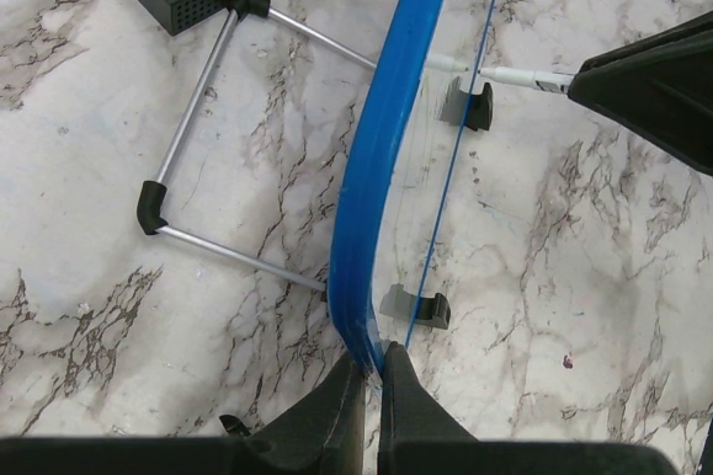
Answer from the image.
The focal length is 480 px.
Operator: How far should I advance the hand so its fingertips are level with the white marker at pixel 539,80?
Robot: ~16.4 cm
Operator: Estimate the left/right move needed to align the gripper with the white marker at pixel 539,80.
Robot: right 8.1 cm
